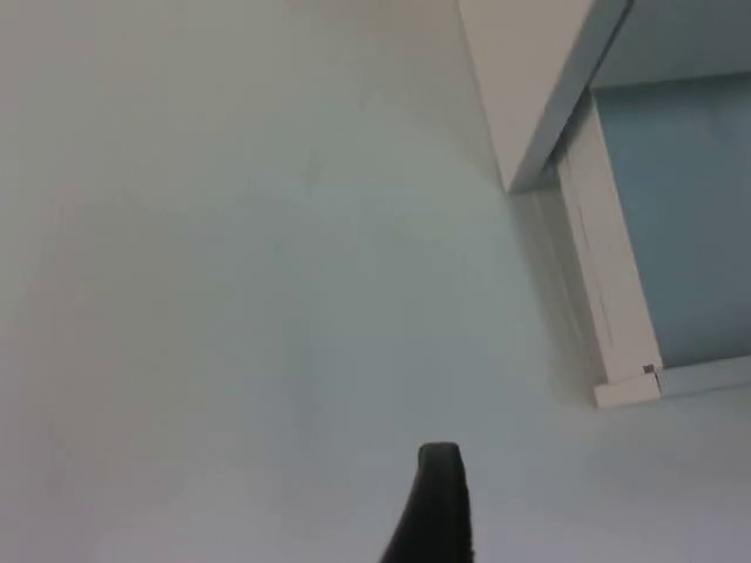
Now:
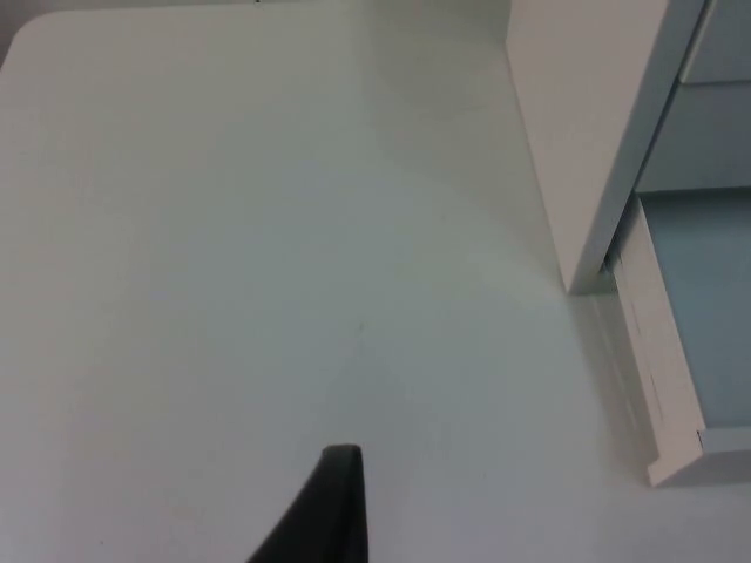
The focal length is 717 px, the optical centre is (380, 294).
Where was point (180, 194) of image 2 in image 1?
[34, 87]
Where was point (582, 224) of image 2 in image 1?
[525, 121]
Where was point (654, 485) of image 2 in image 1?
[601, 406]
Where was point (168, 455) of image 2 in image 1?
[65, 422]
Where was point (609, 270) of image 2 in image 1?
[553, 167]
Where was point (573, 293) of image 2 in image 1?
[513, 192]
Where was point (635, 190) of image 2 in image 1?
[590, 83]
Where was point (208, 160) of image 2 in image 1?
[64, 38]
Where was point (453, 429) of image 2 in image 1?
[388, 364]
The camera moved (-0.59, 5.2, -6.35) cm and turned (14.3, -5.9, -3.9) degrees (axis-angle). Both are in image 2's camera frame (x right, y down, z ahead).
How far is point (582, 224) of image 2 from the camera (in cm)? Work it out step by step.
Same point in image 1: (525, 121)
Lens distortion: small
Corrected for the turn = (525, 121) rotated by (-14.3, 5.9, 3.9) degrees = (605, 314)
Parallax in y = 314 - 224 = 90 px
Pixels from centre = 314 - 294 = 20 px
Depth = (focal length * move down - pixels from centre * move ahead) / parallax = (717 * 5.2 - 20 * (-6.35)) / 90 = (3728.4 - (-127)) / 90 = 3855.4 / 90 = 42.8 cm
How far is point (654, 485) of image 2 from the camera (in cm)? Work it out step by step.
Same point in image 1: (601, 406)
Lens distortion: small
Corrected for the turn = (601, 406) rotated by (-14.3, 5.9, 3.9) degrees = (691, 630)
Parallax in y = 630 - 485 = 145 px
Pixels from centre = 630 - 294 = 336 px
Depth = (focal length * move down - pixels from centre * move ahead) / parallax = (717 * 5.2 - 336 * (-6.35)) / 145 = (3728.4 - (-2133.6)) / 145 = 5862 / 145 = 40.4 cm
